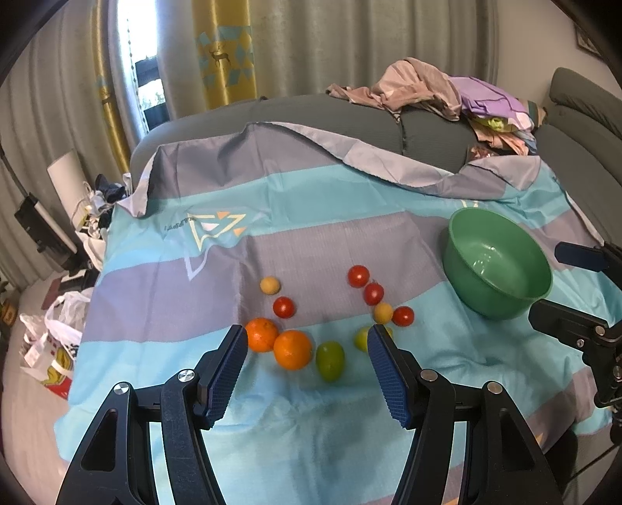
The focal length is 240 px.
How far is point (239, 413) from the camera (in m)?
0.195
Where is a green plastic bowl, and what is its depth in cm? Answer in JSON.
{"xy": [495, 267], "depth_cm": 33.7}
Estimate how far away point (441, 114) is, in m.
0.516
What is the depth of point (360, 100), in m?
0.520
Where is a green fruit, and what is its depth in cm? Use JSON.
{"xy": [329, 355], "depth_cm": 24.1}
